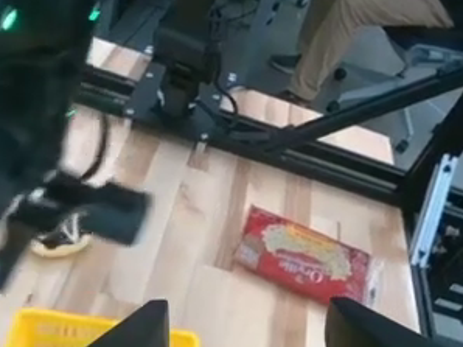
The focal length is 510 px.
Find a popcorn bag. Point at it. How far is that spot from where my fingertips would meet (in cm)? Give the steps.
Where the fingertips would meet: pixel (255, 318), depth ≈ 11.0 cm
Popcorn bag: pixel (323, 269), depth ≈ 59.5 cm
Forward = object depth − fingertip depth = 59.5 − 11.0 = 48.5 cm
Right of the fingertips ≈ 12.7 cm
Down from the fingertips ≈ 2.8 cm
Straight-line distance = √(forward² + right² + down²) = √(48.5² + 12.7² + 2.8²) = 50.2 cm
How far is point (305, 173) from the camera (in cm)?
73.7
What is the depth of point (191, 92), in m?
0.686
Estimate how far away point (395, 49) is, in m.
2.436
